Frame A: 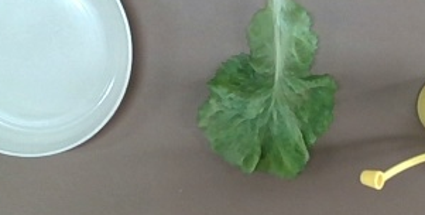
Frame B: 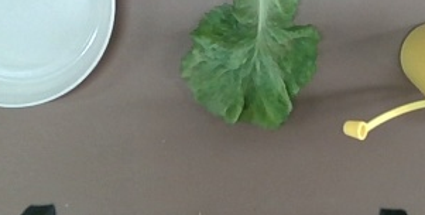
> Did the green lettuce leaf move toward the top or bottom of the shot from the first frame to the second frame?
top
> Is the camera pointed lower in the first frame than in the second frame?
no
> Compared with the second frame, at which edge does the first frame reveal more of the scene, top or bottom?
top
